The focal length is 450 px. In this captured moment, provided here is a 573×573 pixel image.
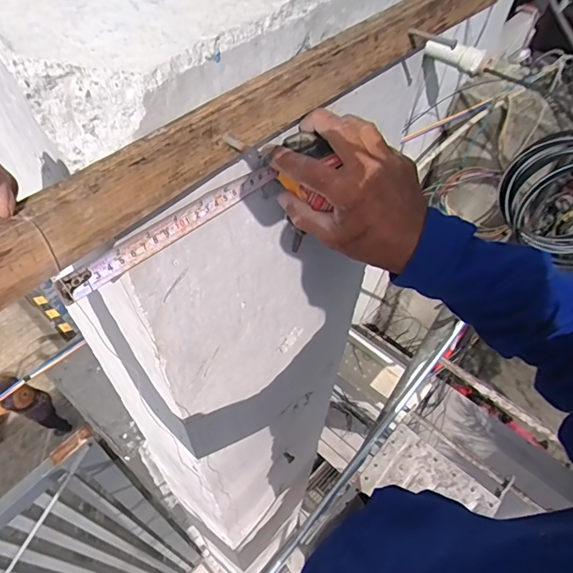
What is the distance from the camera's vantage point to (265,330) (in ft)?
1.947

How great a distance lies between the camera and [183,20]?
0.297 meters

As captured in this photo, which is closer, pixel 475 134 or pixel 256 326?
pixel 256 326

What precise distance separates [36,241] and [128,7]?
17.5 cm

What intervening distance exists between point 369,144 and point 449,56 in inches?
51.63

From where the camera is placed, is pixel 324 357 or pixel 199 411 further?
pixel 324 357

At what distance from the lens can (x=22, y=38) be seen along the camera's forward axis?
27.6 centimetres

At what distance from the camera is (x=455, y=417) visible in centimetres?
267.6

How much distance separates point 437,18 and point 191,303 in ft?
1.160

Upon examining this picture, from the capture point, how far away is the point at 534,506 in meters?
1.398

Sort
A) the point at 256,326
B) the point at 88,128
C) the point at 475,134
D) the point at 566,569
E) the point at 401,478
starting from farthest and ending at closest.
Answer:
the point at 475,134
the point at 401,478
the point at 256,326
the point at 88,128
the point at 566,569

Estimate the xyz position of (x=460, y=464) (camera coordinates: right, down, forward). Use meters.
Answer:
(0.565, 0.583, 1.484)

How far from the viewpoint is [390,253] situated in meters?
0.365

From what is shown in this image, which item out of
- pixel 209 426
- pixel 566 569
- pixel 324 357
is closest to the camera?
pixel 566 569

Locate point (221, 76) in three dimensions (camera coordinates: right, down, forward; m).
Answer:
(-0.045, -0.143, 0.307)

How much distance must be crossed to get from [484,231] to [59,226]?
7.478ft

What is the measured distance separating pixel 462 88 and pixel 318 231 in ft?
6.325

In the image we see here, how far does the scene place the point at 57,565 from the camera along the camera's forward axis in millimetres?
2198

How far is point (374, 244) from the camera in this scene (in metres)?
0.365

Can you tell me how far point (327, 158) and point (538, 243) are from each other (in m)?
1.423

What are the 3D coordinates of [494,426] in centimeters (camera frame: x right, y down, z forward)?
(117.4, 79.9, 258.8)

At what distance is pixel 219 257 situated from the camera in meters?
0.420

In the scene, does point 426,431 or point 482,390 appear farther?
point 426,431
